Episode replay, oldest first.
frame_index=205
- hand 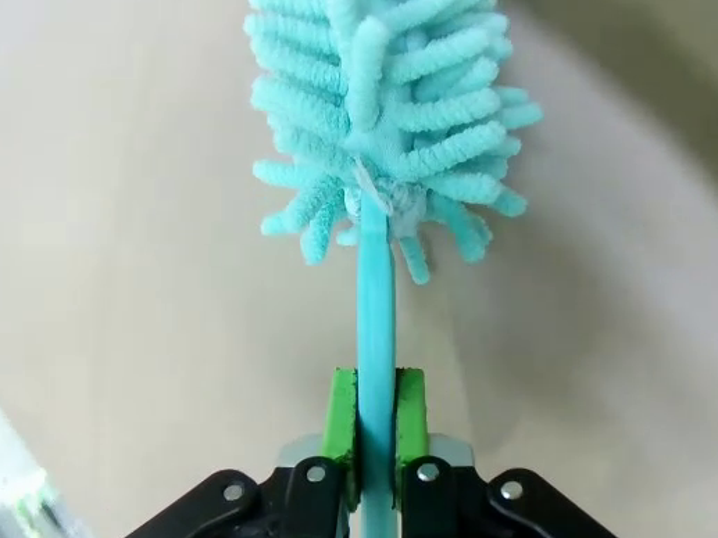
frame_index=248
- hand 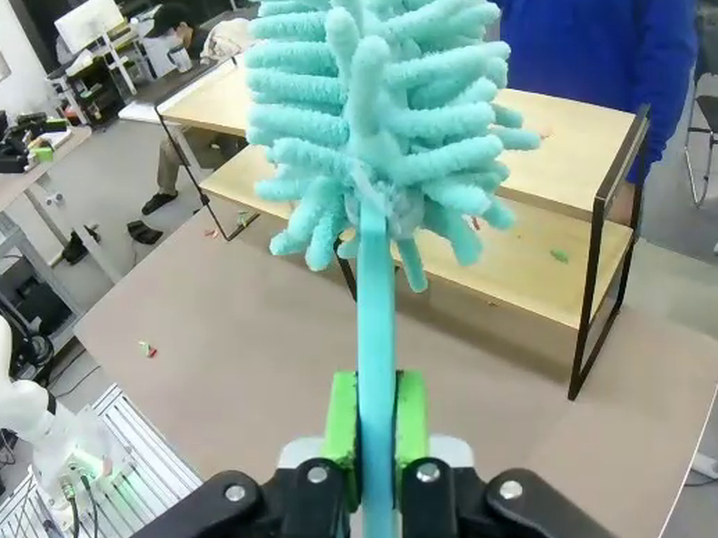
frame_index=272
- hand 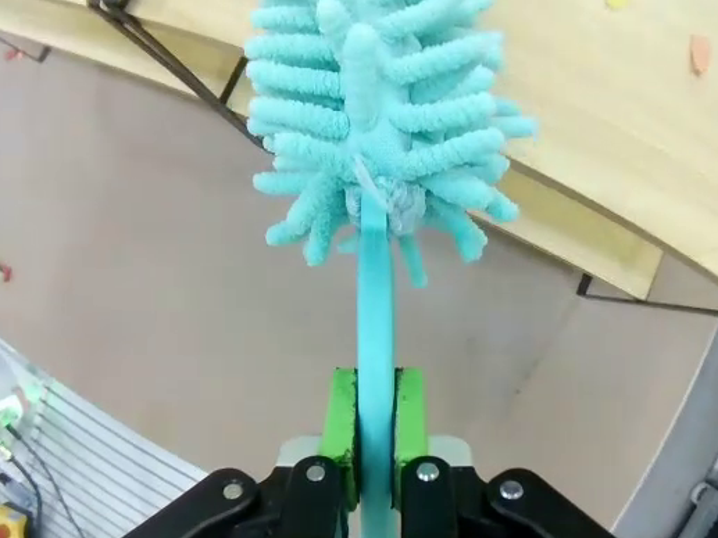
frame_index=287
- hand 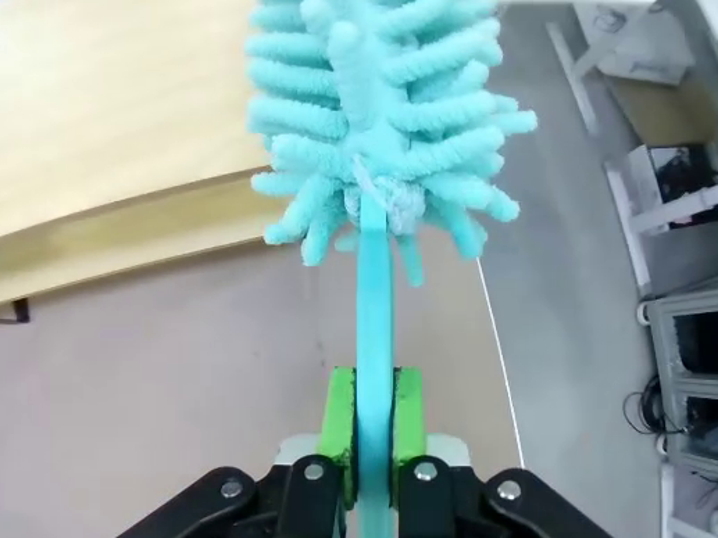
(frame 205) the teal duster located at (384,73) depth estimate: 11.5 cm
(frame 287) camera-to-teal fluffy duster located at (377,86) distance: 11.2 cm
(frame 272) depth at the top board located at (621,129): 21.0 cm
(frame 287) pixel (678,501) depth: 145.7 cm
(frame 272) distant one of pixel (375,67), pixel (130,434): pixel (130,434)
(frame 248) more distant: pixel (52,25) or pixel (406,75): pixel (52,25)
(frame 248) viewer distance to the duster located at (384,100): 11.1 cm
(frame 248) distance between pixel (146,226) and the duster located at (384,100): 310.6 cm
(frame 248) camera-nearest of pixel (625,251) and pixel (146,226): pixel (625,251)
